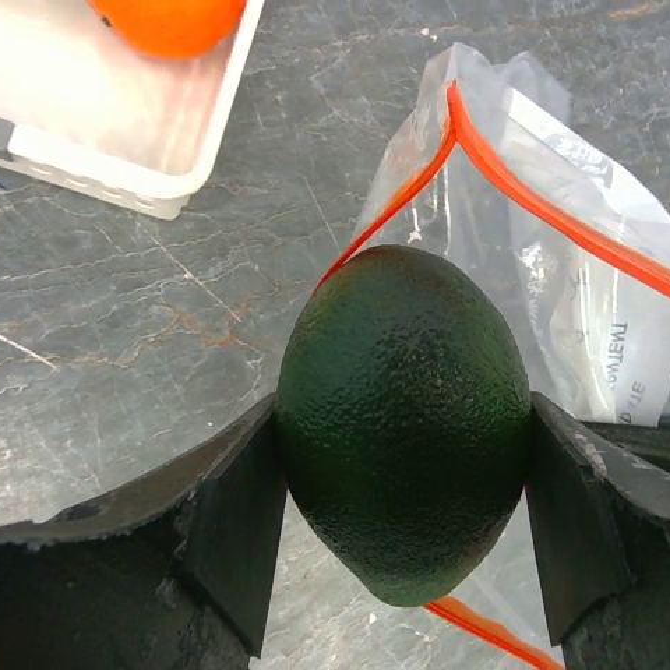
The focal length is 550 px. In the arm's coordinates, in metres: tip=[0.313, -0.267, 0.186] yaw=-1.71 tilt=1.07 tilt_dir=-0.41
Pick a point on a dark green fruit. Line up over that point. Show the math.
Dark green fruit: pixel (406, 377)
Where the gripper would land: (406, 404)
Error right in the image ≈ -0.020 m
Error up in the image ≈ 0.004 m
Image right, in the arm's axes = (cos(yaw), sin(yaw)) = (cos(-1.71), sin(-1.71)) = (-0.139, -0.990)
Image up, in the arm's axes = (-sin(yaw), cos(yaw)) = (0.990, -0.139)
Move = error right · image right + error up · image up = -0.020 · (-0.139, -0.990) + 0.004 · (0.990, -0.139) = (0.007, 0.019) m
Target = tip + move = (0.313, -0.267) + (0.007, 0.019) = (0.320, -0.248) m
Distance to move = √(0.007² + 0.019²) = 0.02025 m
Lined up to begin with (within 0.02 m)? 0.02025 ≥ 0.02, so no
